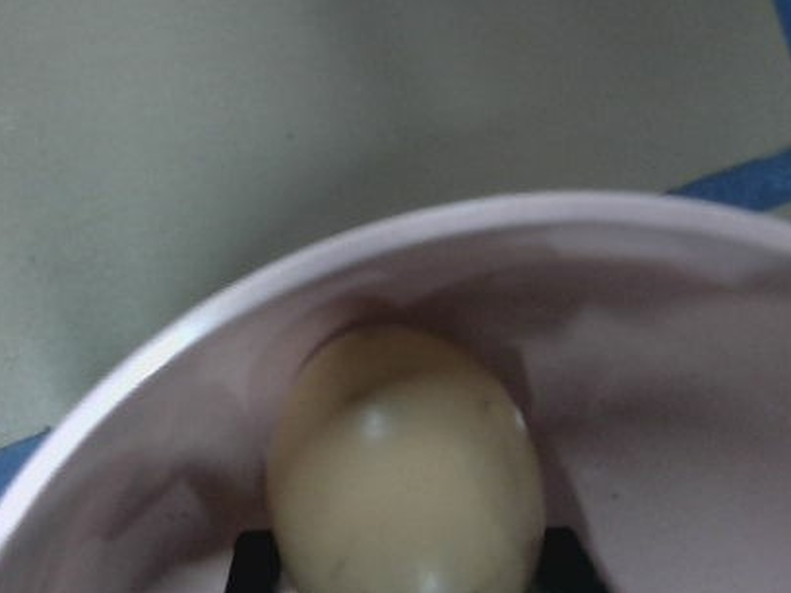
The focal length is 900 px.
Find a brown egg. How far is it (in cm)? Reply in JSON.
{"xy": [408, 497], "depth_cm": 13.8}
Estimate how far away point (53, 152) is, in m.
0.165
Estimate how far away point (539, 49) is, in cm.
16.6
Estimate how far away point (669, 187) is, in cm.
16.8
